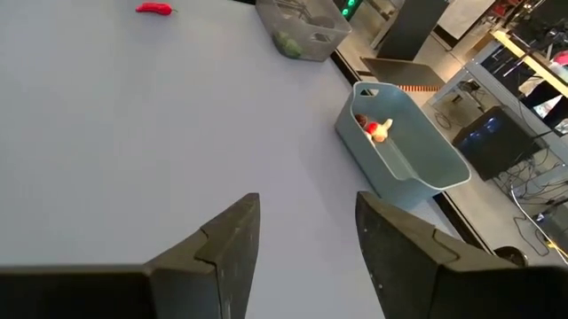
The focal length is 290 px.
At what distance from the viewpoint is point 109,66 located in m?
0.37

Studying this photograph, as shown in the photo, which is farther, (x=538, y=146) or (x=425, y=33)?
(x=425, y=33)

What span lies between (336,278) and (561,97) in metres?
3.59

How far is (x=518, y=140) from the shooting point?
278.2 cm

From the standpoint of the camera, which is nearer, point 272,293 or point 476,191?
point 272,293

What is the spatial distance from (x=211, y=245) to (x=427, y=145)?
0.51 meters

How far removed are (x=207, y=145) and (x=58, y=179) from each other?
153 mm

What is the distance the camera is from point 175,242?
0.892 ft

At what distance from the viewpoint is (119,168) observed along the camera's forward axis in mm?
291

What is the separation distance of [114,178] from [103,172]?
0.01 m

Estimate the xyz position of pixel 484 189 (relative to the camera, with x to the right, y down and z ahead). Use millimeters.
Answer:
(1849, 275, 2608)

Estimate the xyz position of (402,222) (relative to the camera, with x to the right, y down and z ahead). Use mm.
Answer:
(33, 17, 78)

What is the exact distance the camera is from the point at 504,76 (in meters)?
3.08

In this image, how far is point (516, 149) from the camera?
2.80 m

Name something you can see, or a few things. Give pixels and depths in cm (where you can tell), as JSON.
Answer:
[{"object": "grey-teal bin", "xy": [400, 141], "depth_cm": 53.2}, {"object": "dark see-through bin", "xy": [297, 26]}]

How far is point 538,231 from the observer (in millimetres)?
2523

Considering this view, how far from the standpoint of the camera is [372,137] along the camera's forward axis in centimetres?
51.5

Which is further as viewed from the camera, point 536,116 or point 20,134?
point 536,116
